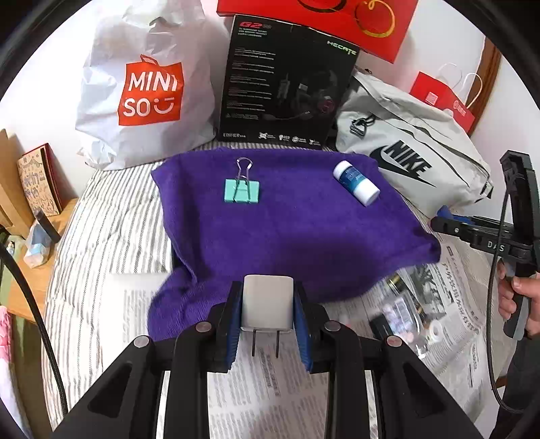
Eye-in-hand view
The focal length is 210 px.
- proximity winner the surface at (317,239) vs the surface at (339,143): the surface at (317,239)
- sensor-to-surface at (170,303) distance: 131 millimetres
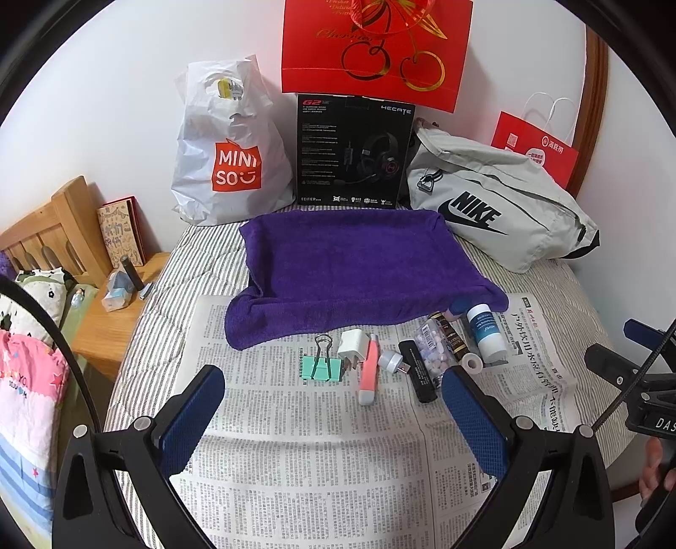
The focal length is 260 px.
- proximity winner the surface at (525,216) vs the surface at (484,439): the surface at (484,439)
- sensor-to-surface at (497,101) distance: 381 millimetres
